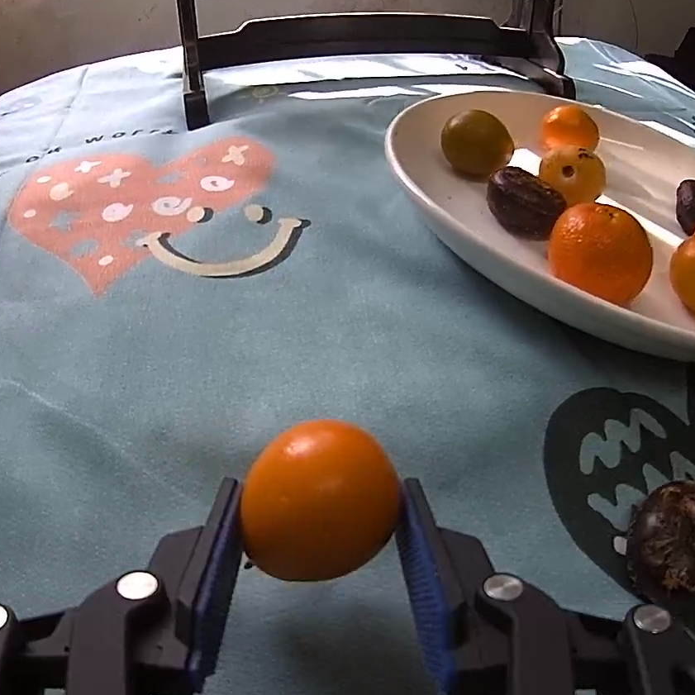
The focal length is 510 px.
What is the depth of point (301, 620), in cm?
12.4
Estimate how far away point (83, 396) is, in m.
0.17
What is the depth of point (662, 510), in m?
0.12
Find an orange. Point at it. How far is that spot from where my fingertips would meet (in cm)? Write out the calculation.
Where the fingertips would meet: pixel (317, 493), depth ≈ 13.1 cm
Orange: pixel (321, 499), depth ≈ 10.3 cm
Ahead = object depth − fingertip depth = 10.3 − 13.1 = -2.8 cm
Right of the fingertips ≈ 0.1 cm
Down from the fingertips ≈ -0.6 cm
Total distance = √(ahead² + right² + down²) = √((-2.8)² + 0.1² + (-0.6)²) = 2.9 cm
